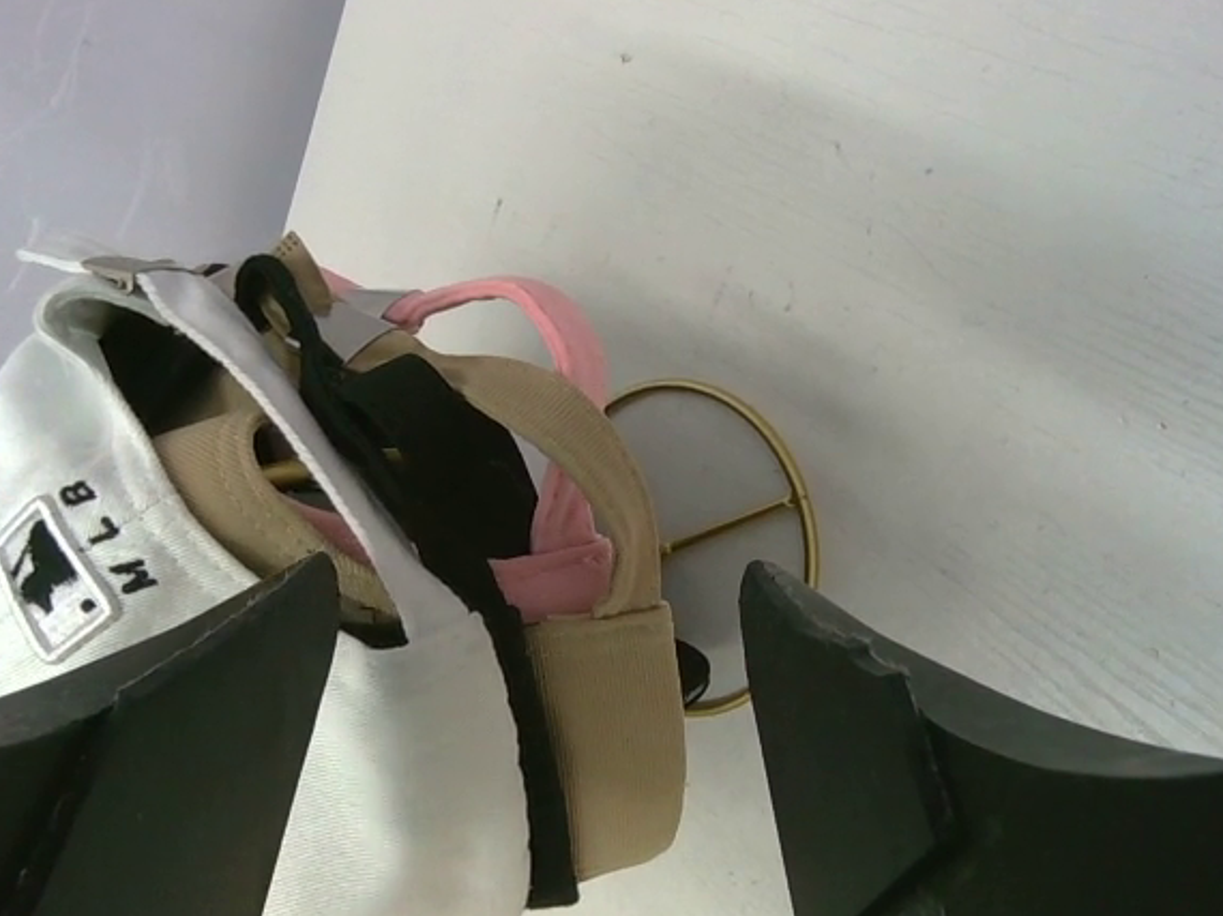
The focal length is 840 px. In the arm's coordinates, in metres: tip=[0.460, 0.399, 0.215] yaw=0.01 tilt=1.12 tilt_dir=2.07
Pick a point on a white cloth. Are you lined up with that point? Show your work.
White cloth: pixel (54, 550)
Going straight down, the gripper lands at: (947, 547)
Offset right in the picture ≈ -0.074 m
Offset up in the picture ≈ 0.003 m
Picture right, in the arm's axes = (cos(yaw), sin(yaw)) = (cos(0.01), sin(0.01)) = (1.000, 0.010)
Picture up, in the arm's axes = (-sin(yaw), cos(yaw)) = (-0.010, 1.000)
Move = offset right × picture right + offset up × picture up = -0.074 × (1.000, 0.010) + 0.003 × (-0.010, 1.000) = (-0.074, 0.002) m
Goal = tip + move = (0.460, 0.399) + (-0.074, 0.002) = (0.386, 0.401) m
Length of the move = √((-0.074)² + 0.002²) = 0.074 m
Lined up (within 0.02 m)? 0.074 ≥ 0.02, so no
